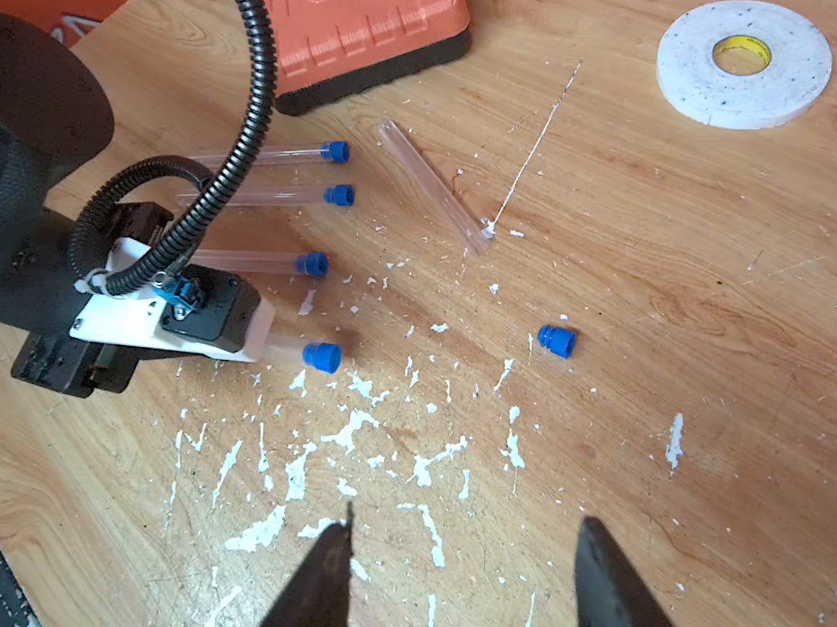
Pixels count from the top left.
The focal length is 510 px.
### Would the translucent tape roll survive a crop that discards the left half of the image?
yes

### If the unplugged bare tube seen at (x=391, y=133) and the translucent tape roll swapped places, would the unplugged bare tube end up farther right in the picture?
yes

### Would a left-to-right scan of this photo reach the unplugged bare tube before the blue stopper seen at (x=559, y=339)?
yes

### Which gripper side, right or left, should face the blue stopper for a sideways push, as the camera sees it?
right

